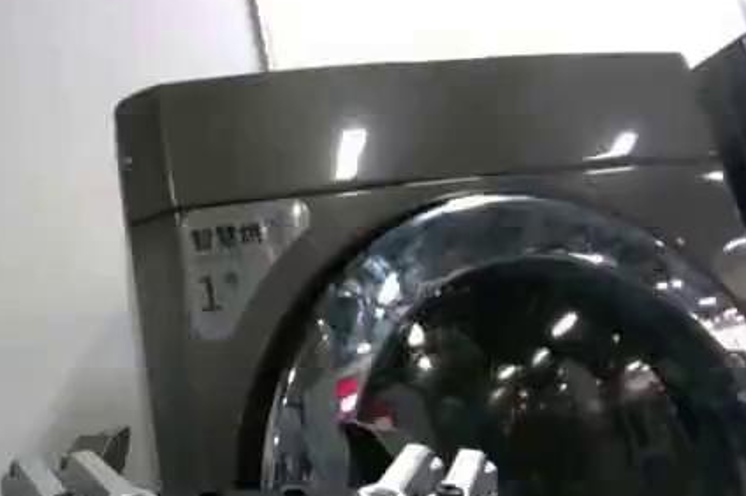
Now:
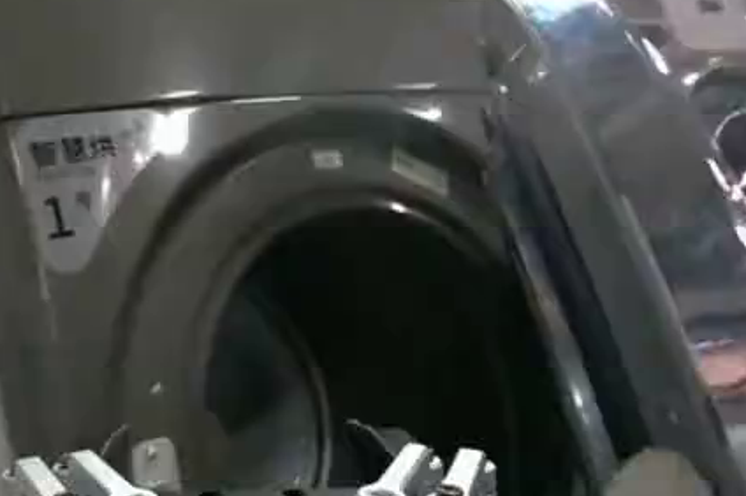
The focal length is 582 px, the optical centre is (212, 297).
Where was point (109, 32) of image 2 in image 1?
[266, 131]
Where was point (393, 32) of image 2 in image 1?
[556, 106]
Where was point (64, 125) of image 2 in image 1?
[221, 215]
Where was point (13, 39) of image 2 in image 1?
[186, 143]
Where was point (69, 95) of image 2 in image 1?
[228, 189]
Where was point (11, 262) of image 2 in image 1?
[170, 329]
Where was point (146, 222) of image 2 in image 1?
[284, 299]
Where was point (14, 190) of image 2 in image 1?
[178, 270]
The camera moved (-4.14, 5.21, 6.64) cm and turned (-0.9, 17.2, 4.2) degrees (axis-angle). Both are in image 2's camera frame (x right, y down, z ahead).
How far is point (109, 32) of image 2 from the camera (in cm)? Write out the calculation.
In image 1: (266, 131)
Lens distortion: small
Without the rotation = (266, 131) rotated by (0.9, -17.2, -4.2) degrees = (76, 120)
Parallax in y = 120 - 32 = 88 px
Pixels from centre = 120 - 297 = -177 px
Depth = (focal length * move down - pixels from centre * move ahead) / parallax = (582 * 5.21 - (-177) * 6.64) / 88 = (3032.22 - (-1175.28)) / 88 = 4207.5 / 88 = 47.8 cm
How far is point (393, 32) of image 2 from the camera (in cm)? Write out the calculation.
In image 1: (556, 106)
Lens distortion: small
Without the rotation = (556, 106) rotated by (0.9, -17.2, -4.2) degrees = (339, 102)
Parallax in y = 102 - 32 = 70 px
Pixels from centre = 102 - 297 = -195 px
Depth = (focal length * move down - pixels from centre * move ahead) / parallax = (582 * 5.21 - (-195) * 6.64) / 70 = (3032.22 - (-1294.8)) / 70 = 4327.02 / 70 = 61.8 cm
